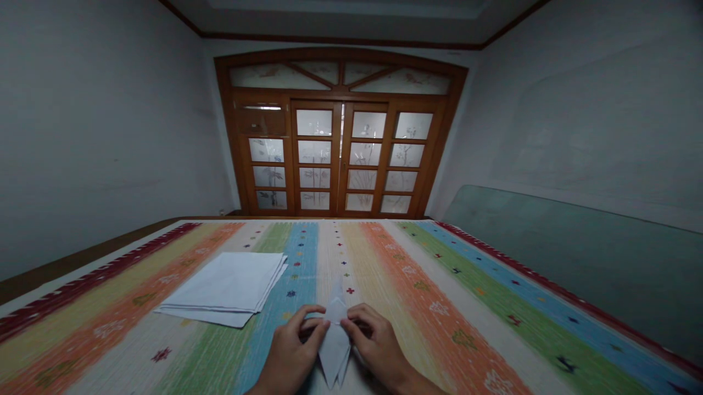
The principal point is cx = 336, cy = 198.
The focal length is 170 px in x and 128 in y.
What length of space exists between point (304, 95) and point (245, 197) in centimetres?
180.7

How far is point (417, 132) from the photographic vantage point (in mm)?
2033

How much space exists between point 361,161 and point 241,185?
169.7 cm

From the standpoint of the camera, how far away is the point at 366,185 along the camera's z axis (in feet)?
7.88

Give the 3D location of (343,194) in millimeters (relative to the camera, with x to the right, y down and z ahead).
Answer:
(99, -82, 2447)

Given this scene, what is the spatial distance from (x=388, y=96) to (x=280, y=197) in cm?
205.0

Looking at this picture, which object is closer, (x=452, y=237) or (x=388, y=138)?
(x=452, y=237)

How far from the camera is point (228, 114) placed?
6.409 feet

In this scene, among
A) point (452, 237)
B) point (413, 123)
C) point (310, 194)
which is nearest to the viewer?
point (452, 237)

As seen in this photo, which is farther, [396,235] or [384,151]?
[384,151]

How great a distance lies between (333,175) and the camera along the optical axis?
2.34 m

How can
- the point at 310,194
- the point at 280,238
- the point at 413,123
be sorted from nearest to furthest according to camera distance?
1. the point at 280,238
2. the point at 413,123
3. the point at 310,194

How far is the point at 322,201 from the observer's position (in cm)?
252.2

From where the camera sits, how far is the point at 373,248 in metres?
0.65

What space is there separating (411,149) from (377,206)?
1096 mm

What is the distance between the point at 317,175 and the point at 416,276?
2.05 metres

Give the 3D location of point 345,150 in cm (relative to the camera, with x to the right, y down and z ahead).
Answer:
(11.7, -80.1, 212.8)

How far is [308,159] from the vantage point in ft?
7.13

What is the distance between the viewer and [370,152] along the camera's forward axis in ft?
7.06

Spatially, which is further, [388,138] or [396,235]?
[388,138]

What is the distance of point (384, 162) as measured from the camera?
7.275 feet

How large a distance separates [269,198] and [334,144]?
4.291 feet

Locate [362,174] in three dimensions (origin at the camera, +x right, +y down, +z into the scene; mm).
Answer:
(357, -432, 2328)
